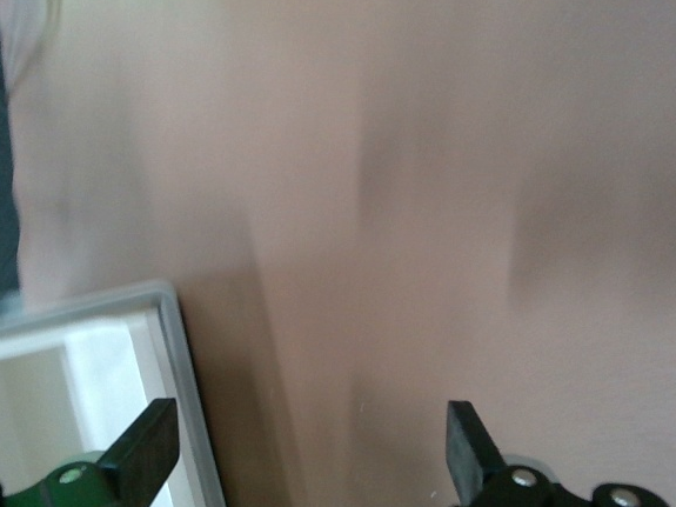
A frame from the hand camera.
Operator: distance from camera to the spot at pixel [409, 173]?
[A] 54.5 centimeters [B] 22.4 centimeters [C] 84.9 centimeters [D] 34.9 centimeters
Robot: [B]
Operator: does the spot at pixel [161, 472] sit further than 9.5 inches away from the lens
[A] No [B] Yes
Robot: [A]
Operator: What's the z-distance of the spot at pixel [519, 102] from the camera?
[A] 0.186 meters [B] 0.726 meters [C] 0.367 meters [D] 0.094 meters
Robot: [A]
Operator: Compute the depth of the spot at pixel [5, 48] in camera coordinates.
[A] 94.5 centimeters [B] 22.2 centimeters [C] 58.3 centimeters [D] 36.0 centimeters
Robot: [C]
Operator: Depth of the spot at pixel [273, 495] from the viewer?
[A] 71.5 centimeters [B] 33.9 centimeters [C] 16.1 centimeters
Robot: [B]
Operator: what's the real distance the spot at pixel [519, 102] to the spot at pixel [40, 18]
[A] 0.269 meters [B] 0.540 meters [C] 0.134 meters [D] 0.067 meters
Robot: [B]
